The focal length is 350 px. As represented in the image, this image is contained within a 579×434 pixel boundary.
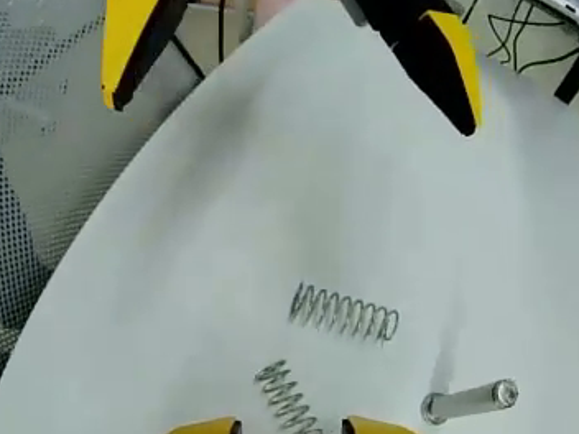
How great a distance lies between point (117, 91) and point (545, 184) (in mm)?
332

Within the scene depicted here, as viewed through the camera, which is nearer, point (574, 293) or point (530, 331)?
point (530, 331)

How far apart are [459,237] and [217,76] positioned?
0.22 metres

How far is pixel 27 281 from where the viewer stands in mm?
167

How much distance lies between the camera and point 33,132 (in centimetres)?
16.5

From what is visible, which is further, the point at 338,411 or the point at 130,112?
the point at 130,112

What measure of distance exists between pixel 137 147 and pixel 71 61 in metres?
0.08

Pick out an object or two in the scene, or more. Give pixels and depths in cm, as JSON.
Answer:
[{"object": "pin", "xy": [469, 401], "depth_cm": 11.0}]

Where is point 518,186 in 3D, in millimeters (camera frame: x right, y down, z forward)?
(192, -33, 247)

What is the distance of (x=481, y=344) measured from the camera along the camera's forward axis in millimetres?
165

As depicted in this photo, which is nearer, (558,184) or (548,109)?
(558,184)

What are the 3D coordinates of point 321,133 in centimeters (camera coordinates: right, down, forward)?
(2.3, -5.9, 24.1)

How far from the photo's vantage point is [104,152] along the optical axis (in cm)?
21.1

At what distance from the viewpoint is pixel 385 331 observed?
0.16 meters

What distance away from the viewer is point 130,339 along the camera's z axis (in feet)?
0.48

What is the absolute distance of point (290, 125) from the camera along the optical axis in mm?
242

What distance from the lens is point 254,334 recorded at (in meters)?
0.15

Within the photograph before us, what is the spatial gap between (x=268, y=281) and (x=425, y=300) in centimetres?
8.6
